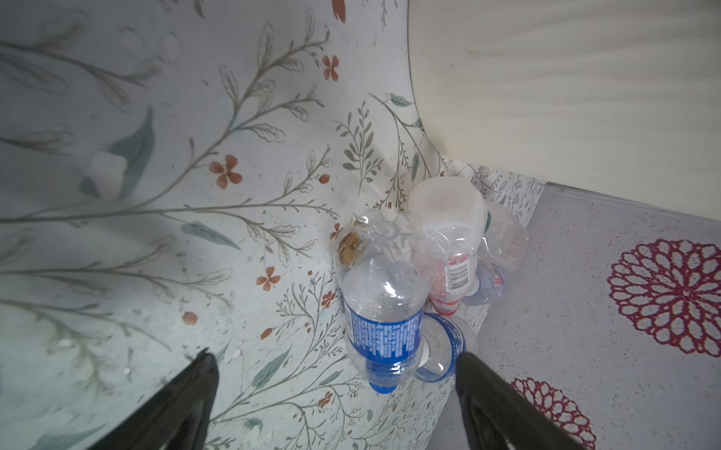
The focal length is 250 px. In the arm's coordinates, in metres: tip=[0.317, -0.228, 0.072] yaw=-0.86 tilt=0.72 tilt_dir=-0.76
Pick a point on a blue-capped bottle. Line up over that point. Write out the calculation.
Blue-capped bottle: at (383, 330)
Where the gripper would land: (254, 280)
Gap right in the picture: about 0.059 m
Gap up in the picture: about -0.037 m
Picture right, in the arm's axes = (cos(yaw), sin(yaw)) = (cos(-0.86), sin(-0.86)) = (0.652, -0.758)
Picture up, in the arm's axes = (-sin(yaw), cos(yaw)) = (0.758, 0.652)
Move = gap right * picture right + gap up * picture up = 0.059 * (0.652, -0.758) + (-0.037) * (0.758, 0.652) = (0.010, -0.069) m
Goal = tip + move = (0.317, -0.228) + (0.010, -0.069) = (0.327, -0.297) m
Distance to move = sqrt(0.010^2 + (-0.069)^2) = 0.070 m
Already lined up (within 0.02 m)? 0.070 >= 0.02, so no
